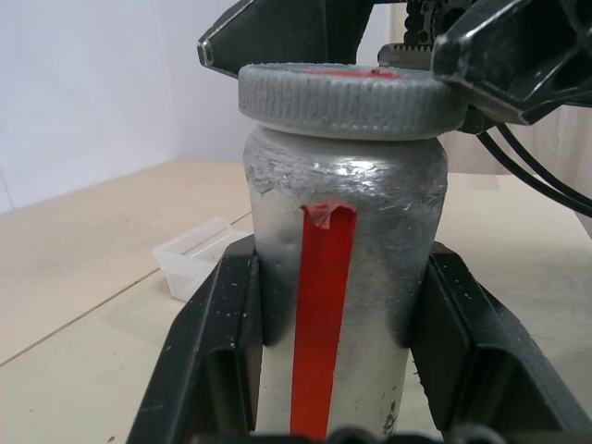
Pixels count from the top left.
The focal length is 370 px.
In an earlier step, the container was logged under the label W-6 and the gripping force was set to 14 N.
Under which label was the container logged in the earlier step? The container was logged under the label W-6.
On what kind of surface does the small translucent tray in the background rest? It rests on a pale, flat, table-like surface.
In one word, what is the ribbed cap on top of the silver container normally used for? Sealing
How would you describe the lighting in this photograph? Bright and fairly even
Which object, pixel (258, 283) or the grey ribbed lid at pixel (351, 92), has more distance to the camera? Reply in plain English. Pixel (258, 283), by depth.
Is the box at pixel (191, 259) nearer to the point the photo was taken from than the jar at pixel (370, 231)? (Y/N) N
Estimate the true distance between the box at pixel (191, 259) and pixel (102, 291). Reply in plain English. It comes to 10.6cm.
